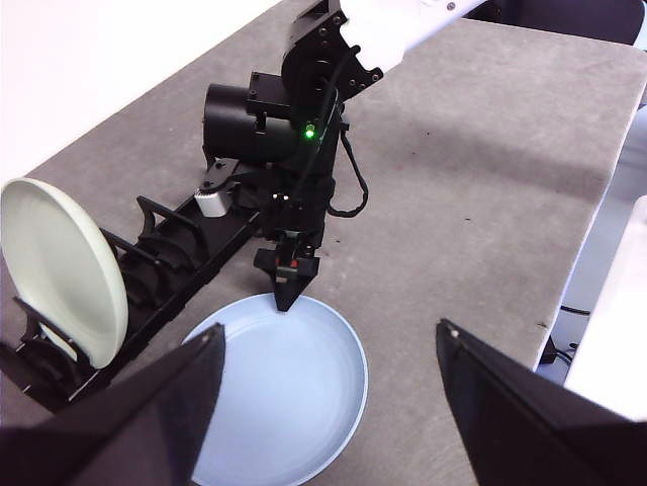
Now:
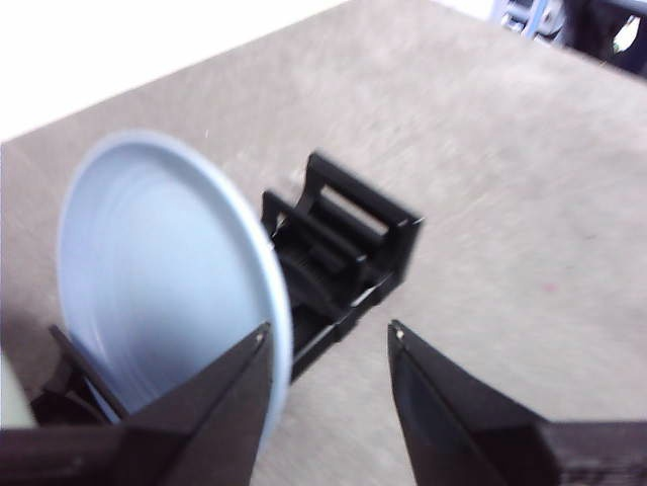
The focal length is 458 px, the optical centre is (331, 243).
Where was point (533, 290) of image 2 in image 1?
[387, 172]
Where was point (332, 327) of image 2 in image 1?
[259, 213]
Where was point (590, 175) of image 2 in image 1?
[434, 96]
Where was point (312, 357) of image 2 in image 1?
[251, 233]
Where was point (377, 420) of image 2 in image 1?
hidden
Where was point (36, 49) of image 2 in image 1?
[49, 98]
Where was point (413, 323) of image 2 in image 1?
hidden
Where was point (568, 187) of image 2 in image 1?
[417, 107]
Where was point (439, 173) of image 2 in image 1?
hidden
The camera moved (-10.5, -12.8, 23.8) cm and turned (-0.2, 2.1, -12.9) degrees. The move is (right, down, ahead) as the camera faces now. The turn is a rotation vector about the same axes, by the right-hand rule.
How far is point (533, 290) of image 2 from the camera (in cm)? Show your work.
In image 1: (387, 172)
Lens distortion: small
Without the rotation = (387, 172) rotated by (0.2, -2.1, 12.9) degrees = (385, 183)
Parallax in x = 385 − 533 = -148 px
Pixels from centre = 385 − 331 = 54 px
Depth = (focal length × move right − pixels from centre × move ahead) / parallax = (458 × (-10.5) − 54 × 23.8) / (-148) = (-4809 − 1285.2) / (-148) = -6094.2 / (-148) = 41.2 cm
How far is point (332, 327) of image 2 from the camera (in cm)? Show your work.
In image 1: (259, 213)
Lens distortion: small
Without the rotation = (259, 213) rotated by (0.2, -2.1, 12.9) degrees = (251, 194)
Parallax in y = 194 − 327 = -133 px
Pixels from centre = 194 − 243 = -49 px
Depth = (focal length × move down − pixels from centre × move ahead) / parallax = (458 × (-12.8) − (-49) × 23.8) / (-133) = (-5862.4 − (-1166.2)) / (-133) = -4696.2 / (-133) = 35.3 cm
